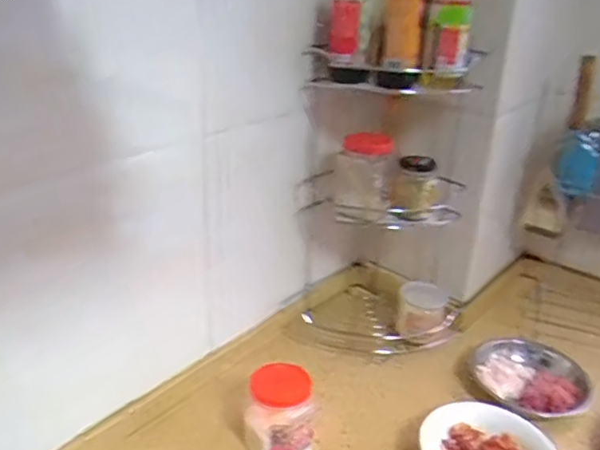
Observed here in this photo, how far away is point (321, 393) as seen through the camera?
40.13 inches

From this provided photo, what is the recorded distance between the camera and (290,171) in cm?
108.2

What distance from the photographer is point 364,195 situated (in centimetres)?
103.8

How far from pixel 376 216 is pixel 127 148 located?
443 millimetres

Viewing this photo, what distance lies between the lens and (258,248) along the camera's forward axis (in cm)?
109.6

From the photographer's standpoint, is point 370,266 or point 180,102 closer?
point 180,102

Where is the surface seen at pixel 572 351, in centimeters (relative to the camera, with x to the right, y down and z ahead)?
(54.1, 25.1, 116.5)

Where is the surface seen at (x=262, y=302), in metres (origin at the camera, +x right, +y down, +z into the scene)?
(-0.072, 0.148, 1.119)

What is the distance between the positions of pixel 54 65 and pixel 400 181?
1.932 feet

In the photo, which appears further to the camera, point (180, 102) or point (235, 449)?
point (235, 449)

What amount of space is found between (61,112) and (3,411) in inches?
14.68

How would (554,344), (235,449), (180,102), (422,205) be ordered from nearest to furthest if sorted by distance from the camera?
(180,102) → (235,449) → (422,205) → (554,344)

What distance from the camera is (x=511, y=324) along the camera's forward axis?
1224 millimetres

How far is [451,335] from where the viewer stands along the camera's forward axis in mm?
1179

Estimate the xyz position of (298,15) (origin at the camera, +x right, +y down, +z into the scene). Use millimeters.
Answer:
(-3, -346, 959)

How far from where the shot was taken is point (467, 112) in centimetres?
105.2

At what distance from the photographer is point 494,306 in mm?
1201

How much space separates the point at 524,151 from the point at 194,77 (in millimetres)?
781

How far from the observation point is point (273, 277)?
3.708ft

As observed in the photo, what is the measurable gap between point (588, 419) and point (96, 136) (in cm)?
86.5

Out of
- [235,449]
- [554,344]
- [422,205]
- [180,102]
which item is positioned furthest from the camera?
[554,344]

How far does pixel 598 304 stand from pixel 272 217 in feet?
2.49

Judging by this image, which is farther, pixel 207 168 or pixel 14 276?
pixel 207 168
